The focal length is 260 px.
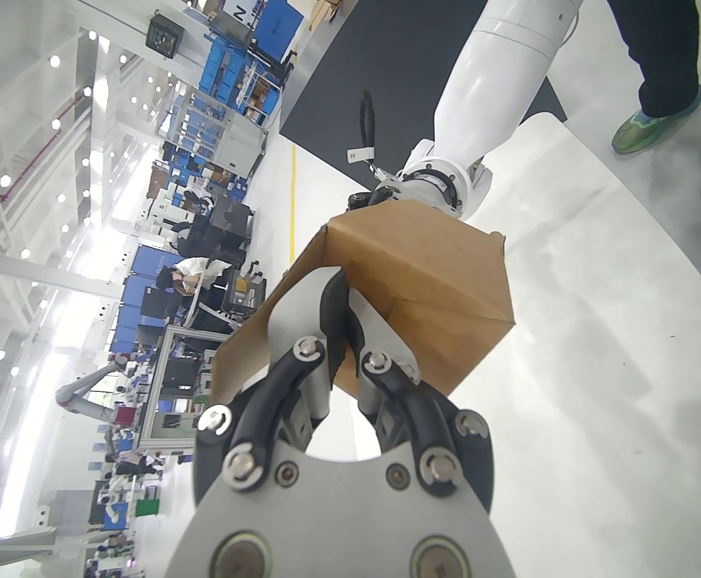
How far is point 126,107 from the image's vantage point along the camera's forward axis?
5868 mm

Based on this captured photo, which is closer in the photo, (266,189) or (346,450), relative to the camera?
(346,450)

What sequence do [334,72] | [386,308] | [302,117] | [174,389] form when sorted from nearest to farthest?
[386,308] → [334,72] → [302,117] → [174,389]

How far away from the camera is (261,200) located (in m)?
4.498

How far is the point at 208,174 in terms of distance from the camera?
6.191m

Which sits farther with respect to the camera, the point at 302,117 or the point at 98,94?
the point at 98,94

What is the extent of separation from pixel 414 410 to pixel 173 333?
3384 millimetres

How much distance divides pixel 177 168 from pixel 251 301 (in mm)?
5162

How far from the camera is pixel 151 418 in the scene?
2.354m

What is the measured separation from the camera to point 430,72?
79.2 centimetres

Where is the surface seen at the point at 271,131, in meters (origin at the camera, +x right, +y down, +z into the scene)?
(-1.486, -3.418, 5.443)

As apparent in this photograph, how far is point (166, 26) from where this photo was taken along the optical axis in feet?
15.551

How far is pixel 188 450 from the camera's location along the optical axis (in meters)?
2.524

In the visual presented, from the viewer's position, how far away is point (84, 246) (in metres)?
5.923

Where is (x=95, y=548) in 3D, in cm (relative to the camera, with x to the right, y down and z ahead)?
(-529.9, 549.3, 477.5)

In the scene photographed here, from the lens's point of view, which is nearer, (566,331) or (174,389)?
(566,331)

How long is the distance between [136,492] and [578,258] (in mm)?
7980

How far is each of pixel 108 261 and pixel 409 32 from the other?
7.972m

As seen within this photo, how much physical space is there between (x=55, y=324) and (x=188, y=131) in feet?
16.600

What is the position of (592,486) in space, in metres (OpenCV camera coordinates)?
(0.287, 0.222, 0.266)

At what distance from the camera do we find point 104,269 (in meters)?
6.007

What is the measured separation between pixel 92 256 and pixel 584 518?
28.101 feet

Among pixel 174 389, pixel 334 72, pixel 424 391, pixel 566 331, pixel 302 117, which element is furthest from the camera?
pixel 174 389
